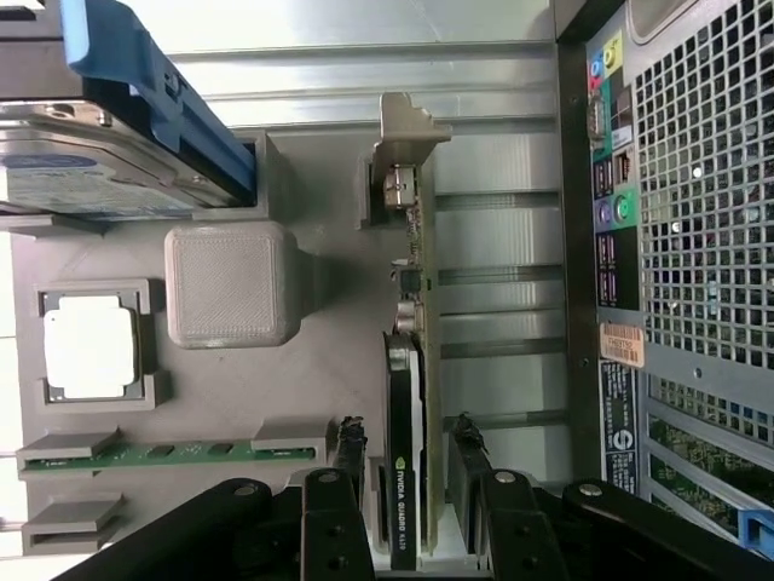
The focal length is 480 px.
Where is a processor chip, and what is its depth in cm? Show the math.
Position in the image: (91, 345)
Opposite edges: (91, 295), (91, 398)
Size in pixels = 398 − 295 = 103 px
Real size ≈ 5.0 cm
Distance = focal length × real size / size in pixels = 480 × 5.0 / 103 = 23.3 cm
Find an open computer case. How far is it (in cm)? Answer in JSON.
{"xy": [702, 242], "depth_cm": 16.6}
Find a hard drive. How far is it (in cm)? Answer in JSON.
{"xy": [98, 182], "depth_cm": 15.5}
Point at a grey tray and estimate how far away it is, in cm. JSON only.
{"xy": [328, 364], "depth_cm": 24.9}
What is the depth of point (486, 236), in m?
0.255
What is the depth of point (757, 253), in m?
0.141
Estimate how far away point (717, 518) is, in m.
0.185
